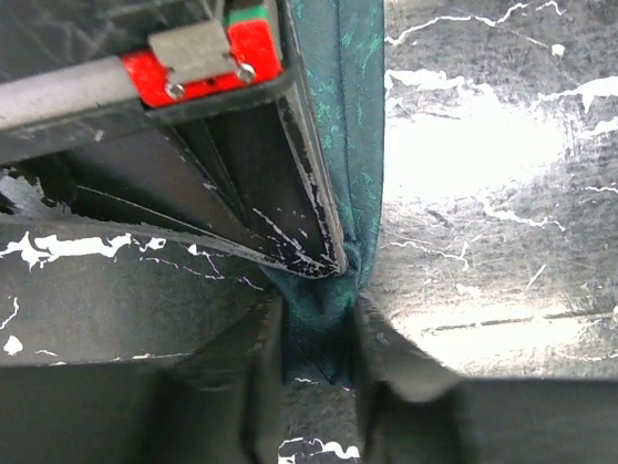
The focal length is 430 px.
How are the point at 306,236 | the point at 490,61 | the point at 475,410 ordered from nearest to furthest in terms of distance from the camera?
the point at 475,410 → the point at 306,236 → the point at 490,61

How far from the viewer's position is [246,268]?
0.503ft

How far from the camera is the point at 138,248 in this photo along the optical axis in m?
0.155

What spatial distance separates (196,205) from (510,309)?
0.370ft

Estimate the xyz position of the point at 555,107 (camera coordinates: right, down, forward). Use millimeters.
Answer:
(84, -42, 143)

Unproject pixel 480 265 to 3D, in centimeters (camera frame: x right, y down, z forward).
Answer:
(6.0, 1.2, 14.9)

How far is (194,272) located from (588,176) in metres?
0.142

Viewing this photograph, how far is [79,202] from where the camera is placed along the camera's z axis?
0.327 feet

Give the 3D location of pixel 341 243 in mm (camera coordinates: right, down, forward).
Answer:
(10, 3, 127)

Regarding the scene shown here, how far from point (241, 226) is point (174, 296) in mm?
56

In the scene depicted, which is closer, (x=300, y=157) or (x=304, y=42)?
(x=300, y=157)

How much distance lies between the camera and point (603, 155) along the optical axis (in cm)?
14.4

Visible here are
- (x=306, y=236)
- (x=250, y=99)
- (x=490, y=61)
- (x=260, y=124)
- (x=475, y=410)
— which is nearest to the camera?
(x=475, y=410)

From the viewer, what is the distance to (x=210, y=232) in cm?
11.7

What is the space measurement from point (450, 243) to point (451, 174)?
0.024 metres

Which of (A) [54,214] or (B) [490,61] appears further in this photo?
(B) [490,61]

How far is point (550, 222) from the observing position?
146 mm

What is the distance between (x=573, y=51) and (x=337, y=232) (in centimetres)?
10.4

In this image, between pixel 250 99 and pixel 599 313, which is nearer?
pixel 250 99

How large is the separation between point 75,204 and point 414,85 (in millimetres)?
108

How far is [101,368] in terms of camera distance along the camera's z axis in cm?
3.7

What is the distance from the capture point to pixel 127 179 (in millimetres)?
100

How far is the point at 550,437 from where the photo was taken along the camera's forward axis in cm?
2.9
